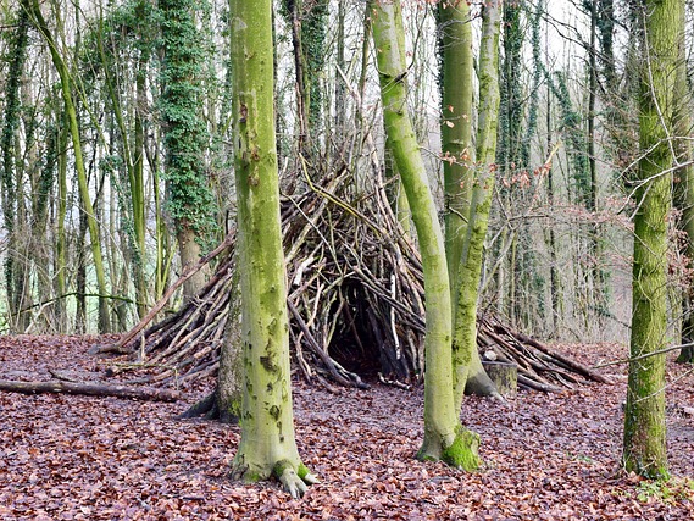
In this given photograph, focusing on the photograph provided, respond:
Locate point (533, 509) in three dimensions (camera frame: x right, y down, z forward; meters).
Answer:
(1.27, 1.69, 4.69)

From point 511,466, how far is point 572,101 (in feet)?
56.8

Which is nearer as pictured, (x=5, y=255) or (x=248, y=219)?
(x=248, y=219)

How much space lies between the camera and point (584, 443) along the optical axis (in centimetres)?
668

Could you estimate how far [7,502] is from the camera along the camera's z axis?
407 cm

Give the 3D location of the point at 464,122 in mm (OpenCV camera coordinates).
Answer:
(1383, -1629, 8144)

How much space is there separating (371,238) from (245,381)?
236 inches

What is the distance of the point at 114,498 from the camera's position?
4184 mm

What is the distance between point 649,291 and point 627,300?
52.8 ft

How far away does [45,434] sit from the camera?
552 centimetres

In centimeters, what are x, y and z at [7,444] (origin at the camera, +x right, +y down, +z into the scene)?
(-261, 142, 528)

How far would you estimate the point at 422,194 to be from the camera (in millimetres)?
5177

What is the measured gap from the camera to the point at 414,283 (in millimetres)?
9828

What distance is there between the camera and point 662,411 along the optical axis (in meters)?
5.21

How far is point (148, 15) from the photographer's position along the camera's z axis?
15.2 metres

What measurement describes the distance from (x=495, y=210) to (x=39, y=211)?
11645 mm

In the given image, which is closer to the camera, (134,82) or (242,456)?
(242,456)

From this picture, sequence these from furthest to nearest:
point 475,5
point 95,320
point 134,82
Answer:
point 95,320 > point 134,82 > point 475,5

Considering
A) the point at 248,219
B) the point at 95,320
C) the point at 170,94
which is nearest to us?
the point at 248,219

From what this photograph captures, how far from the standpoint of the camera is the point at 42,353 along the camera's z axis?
9.75 m

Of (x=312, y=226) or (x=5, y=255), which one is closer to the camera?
(x=312, y=226)

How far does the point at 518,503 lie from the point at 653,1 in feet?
12.1

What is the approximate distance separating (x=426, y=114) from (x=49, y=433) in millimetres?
10439
